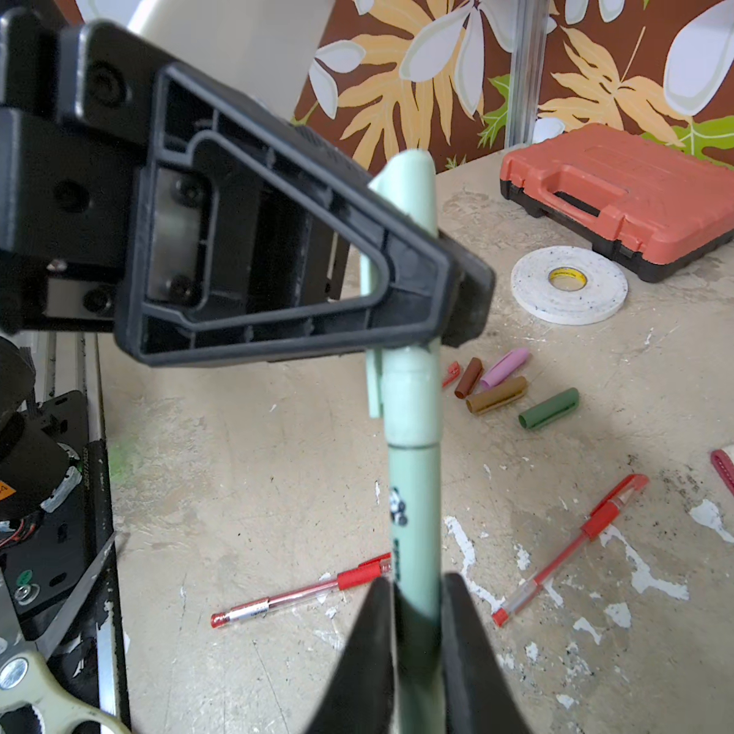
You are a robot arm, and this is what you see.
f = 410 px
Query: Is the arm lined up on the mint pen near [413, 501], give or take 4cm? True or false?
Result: true
